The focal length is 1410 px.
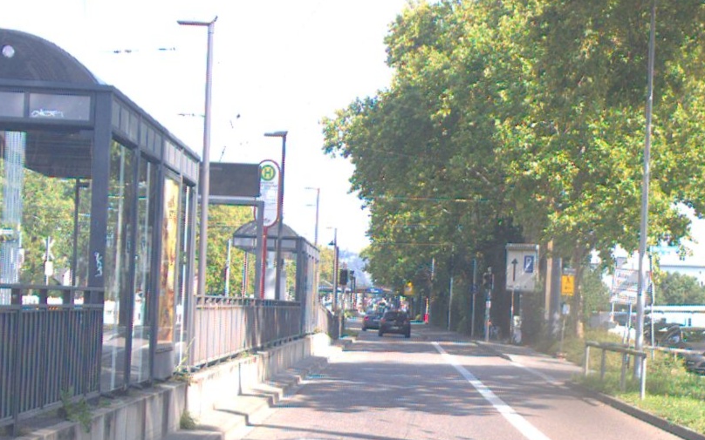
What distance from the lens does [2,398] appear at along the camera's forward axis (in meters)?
8.41

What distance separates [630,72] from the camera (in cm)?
2935

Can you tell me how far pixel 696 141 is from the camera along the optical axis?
48.6m

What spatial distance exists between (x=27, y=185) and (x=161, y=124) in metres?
2.51

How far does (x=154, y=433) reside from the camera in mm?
13825

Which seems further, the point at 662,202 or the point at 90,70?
the point at 662,202

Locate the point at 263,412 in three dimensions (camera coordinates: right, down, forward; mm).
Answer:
(-1207, 2518, 19226)

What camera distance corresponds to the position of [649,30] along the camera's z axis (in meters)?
30.7

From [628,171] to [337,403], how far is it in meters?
30.5

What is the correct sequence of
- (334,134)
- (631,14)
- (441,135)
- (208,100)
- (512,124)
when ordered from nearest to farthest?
(208,100), (631,14), (512,124), (441,135), (334,134)

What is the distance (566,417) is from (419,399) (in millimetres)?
3882

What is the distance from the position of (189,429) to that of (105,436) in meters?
3.75

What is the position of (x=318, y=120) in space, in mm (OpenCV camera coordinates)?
(-1613, -4421, 66436)

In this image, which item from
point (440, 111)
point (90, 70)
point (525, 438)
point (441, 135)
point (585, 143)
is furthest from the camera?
point (441, 135)

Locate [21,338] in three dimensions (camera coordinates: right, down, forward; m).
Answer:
(-2.13, 0.73, 9.14)

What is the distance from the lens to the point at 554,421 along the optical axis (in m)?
18.3

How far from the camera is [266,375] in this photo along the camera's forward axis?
25688 millimetres

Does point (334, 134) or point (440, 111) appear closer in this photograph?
point (440, 111)

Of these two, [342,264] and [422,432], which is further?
[342,264]

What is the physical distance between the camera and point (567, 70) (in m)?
27.2

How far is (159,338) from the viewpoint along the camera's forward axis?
580 inches

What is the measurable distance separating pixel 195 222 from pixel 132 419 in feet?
17.5

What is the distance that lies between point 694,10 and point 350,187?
3555 cm
